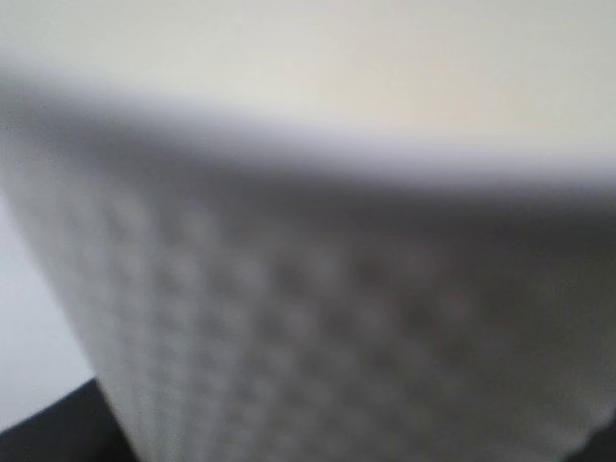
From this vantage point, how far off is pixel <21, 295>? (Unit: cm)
Pixel <21, 295> sits about 33.9 cm away.
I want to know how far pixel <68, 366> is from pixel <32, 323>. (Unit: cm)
My estimate is 5.1 cm.
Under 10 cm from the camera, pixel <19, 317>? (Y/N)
N
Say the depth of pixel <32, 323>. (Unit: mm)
314 mm from the camera.
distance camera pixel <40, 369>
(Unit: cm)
Close to 28.2 cm.
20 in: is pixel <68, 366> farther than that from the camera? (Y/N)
N
